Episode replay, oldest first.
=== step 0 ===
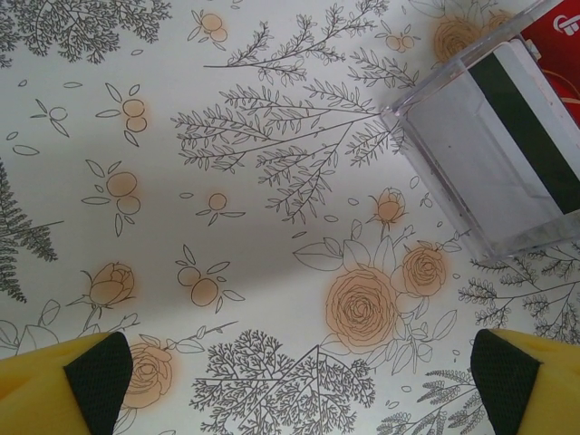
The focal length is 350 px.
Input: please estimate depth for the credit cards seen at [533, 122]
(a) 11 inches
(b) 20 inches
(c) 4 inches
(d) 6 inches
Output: d
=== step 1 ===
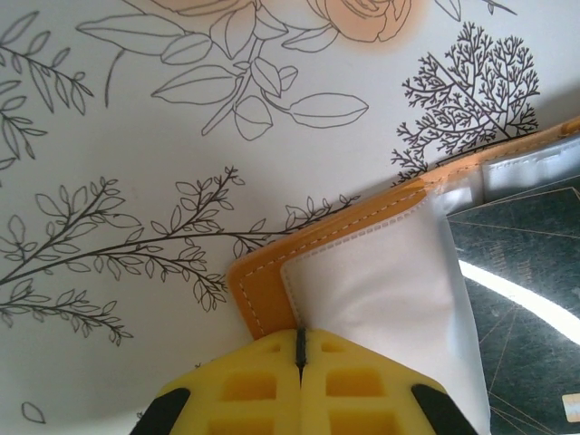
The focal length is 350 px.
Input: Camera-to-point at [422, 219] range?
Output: 4 inches
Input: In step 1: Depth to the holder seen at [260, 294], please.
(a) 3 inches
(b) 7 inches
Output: a
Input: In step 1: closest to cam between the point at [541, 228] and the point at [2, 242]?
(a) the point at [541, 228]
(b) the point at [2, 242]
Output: b
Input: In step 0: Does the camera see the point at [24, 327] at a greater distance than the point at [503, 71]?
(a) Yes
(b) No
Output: b
